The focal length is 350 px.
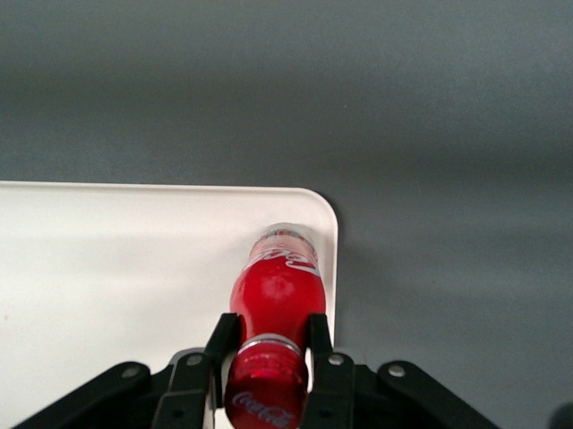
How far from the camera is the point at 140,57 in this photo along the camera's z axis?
291 millimetres

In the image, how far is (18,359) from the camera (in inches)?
12.20

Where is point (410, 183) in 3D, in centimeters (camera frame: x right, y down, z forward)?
(10.0, -2.6, 28.8)

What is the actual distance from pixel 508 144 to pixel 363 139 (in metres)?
0.12

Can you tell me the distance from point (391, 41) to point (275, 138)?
12.5cm

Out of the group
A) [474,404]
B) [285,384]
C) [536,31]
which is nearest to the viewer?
[285,384]

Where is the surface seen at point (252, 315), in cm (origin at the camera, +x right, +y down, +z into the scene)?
(-1.6, 4.3, 14.5)

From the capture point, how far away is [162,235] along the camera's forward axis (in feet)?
0.98

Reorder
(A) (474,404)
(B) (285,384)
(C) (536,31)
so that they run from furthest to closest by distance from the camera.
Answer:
(A) (474,404) → (C) (536,31) → (B) (285,384)

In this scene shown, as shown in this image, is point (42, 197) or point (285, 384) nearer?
point (285, 384)

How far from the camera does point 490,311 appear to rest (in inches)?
11.49

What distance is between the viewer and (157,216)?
0.30 m

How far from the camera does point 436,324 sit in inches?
11.58

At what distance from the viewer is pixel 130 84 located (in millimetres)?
293

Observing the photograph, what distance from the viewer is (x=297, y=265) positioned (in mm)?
172

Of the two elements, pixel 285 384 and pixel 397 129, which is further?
pixel 397 129

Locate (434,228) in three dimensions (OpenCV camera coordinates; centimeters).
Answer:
(12.1, 1.1, 28.9)

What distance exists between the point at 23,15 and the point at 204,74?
0.16 metres

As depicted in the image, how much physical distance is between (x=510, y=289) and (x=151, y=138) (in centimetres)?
33.2

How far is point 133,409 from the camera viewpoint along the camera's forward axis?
97 millimetres

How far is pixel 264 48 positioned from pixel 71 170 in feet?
0.65

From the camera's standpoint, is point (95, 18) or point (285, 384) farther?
point (95, 18)

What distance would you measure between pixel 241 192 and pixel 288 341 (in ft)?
0.61
